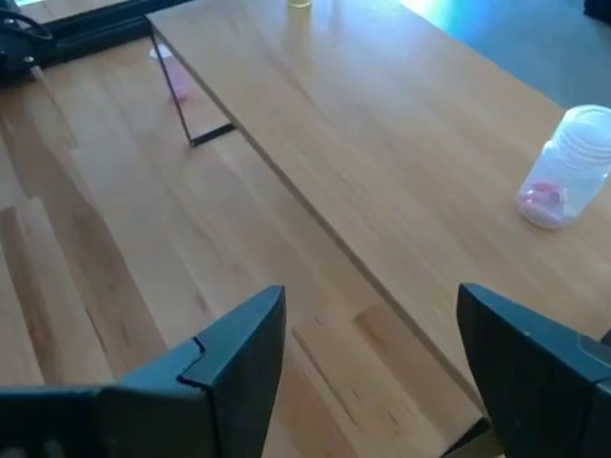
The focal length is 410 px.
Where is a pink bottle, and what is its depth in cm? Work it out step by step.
Position in the image: (573, 166)
Edges: (544, 146), (603, 186)
Size in pixels = sqrt((603 - 544)**2 + (186 - 146)**2) = 71 px
Actual size ~ 3.4 cm
Distance from the camera = focal length * actual size / size in pixels = 410 * 3.4 / 71 = 19.6 cm
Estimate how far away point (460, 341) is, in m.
0.19
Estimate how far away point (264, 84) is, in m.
0.30
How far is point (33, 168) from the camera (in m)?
0.44
